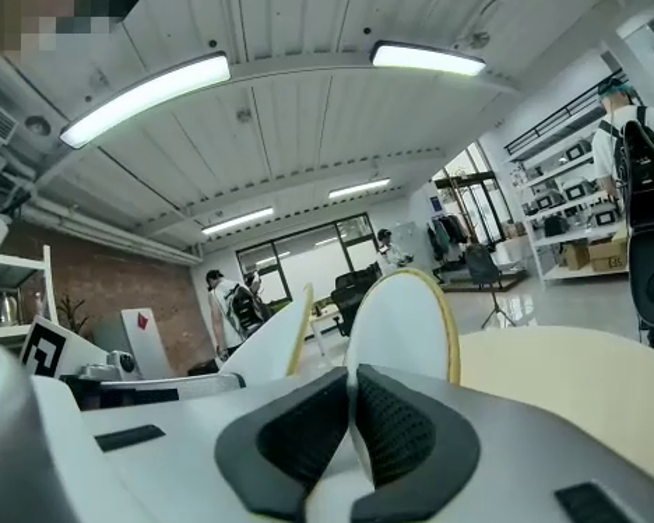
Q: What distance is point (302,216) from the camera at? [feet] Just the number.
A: 16.3
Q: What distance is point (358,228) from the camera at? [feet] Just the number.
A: 16.5
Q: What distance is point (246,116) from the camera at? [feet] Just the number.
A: 6.0
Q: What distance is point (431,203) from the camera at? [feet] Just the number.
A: 17.3
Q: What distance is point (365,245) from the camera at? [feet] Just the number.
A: 16.4
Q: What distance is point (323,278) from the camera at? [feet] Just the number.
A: 16.1
